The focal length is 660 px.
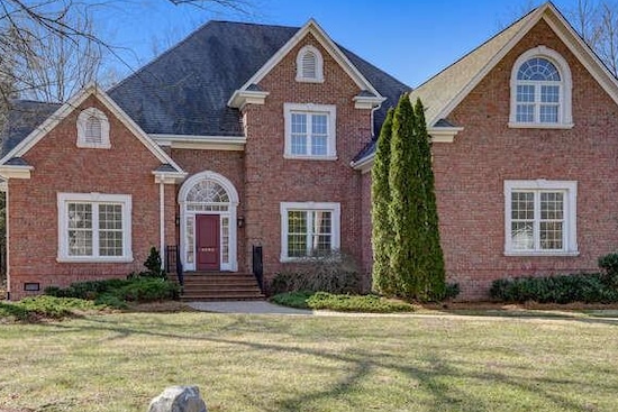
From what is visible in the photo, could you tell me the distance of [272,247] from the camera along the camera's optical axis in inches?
791

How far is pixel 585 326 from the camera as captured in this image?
11.6 metres

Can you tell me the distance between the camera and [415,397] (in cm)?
614

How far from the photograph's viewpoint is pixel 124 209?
18.7 m

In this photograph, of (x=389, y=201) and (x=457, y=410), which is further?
(x=389, y=201)

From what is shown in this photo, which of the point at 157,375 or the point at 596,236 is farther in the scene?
the point at 596,236

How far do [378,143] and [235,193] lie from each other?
5460 mm

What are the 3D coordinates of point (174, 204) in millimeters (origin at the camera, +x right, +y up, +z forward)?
(-3926, 31, 19407)

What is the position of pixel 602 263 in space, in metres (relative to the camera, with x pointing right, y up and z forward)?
(7.22, -1.41, 15.96)

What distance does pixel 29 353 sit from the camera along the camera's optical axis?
28.3 ft

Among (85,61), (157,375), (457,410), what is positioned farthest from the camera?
(85,61)

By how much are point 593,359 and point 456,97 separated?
31.8ft

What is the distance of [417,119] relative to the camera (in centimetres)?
1602

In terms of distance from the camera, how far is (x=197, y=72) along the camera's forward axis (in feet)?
73.7

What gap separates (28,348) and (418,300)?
920 cm

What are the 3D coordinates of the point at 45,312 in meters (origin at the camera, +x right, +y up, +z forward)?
(-5.11, -2.07, 12.91)

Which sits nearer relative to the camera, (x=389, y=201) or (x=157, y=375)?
(x=157, y=375)

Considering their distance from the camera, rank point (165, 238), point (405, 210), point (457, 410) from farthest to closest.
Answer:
point (165, 238), point (405, 210), point (457, 410)

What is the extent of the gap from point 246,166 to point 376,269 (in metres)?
5.84

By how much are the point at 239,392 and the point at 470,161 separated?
39.1ft

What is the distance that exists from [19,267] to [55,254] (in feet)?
3.13

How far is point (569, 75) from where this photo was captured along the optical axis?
56.4 feet

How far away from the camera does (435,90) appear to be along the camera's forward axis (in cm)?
2021
